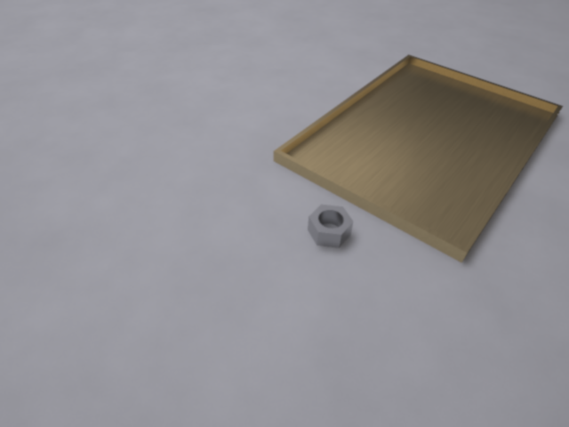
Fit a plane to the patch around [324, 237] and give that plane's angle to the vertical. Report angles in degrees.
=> 0
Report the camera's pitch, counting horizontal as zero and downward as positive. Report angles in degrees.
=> 46
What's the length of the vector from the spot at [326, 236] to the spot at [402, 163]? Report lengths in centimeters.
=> 10.9
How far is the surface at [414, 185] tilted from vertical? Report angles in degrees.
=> 90
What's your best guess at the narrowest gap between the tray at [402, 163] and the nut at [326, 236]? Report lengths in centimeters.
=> 1.9
